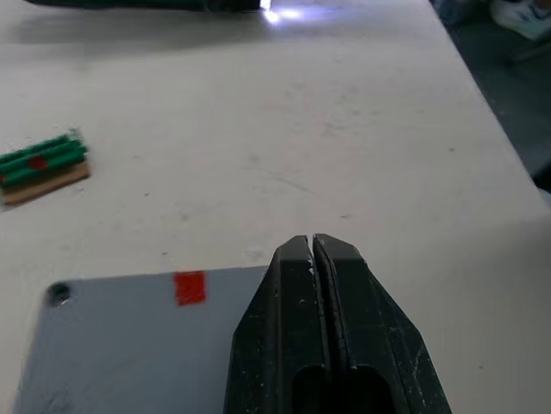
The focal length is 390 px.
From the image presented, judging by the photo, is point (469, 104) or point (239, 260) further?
point (469, 104)

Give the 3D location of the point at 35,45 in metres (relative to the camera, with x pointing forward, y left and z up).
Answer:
(0.273, 0.170, 0.114)

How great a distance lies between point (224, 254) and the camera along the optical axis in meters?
0.185

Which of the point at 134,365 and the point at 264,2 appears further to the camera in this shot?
the point at 264,2

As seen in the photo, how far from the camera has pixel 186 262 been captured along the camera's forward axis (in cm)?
18.2

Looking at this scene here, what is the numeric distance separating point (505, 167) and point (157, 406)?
21.4 cm

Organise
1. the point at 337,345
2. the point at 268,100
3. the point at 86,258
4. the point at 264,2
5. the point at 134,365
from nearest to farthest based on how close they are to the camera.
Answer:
the point at 337,345 < the point at 134,365 < the point at 86,258 < the point at 268,100 < the point at 264,2

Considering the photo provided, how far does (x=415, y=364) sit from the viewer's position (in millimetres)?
60

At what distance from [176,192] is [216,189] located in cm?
2.1

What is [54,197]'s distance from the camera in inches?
7.92

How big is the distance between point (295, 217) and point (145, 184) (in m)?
0.082

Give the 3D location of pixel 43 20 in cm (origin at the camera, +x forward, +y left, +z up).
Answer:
(29.0, 17.4, 14.0)

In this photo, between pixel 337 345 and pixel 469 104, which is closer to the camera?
pixel 337 345

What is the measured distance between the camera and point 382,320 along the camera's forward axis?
0.065m

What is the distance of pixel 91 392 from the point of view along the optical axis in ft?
0.324

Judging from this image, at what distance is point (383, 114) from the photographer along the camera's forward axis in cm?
24.0

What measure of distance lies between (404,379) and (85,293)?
0.095 m

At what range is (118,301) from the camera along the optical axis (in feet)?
0.370

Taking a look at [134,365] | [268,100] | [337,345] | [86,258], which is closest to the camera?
[337,345]

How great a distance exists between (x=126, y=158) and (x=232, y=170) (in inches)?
2.37

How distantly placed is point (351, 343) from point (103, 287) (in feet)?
0.276

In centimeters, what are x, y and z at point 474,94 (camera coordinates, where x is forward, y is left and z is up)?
(25.4, -13.1, 7.4)

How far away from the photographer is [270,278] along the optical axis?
0.076 m
